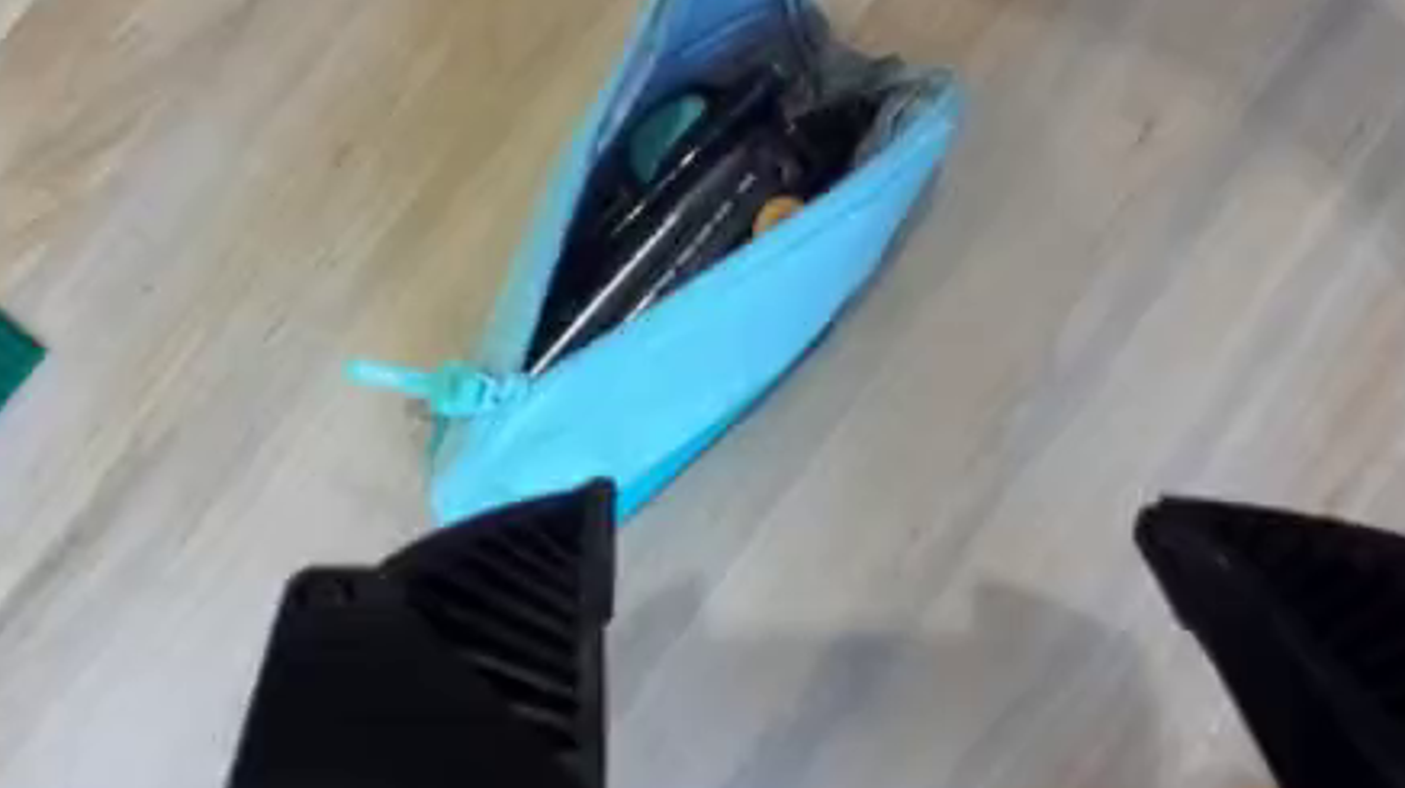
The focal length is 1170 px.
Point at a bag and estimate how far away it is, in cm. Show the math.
Pixel: (628, 403)
Edges: (550, 181), (786, 369)
Size in the image = √((786 - 550)² + (369 - 181)²) = 302 px
Actual size ≈ 10.8 cm
Distance from the camera = focal length · actual size / size in the image = 1170 · 10.8 / 302 = 41.8 cm
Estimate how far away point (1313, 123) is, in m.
0.449
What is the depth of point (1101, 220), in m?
0.452
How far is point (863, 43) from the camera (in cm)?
48.1
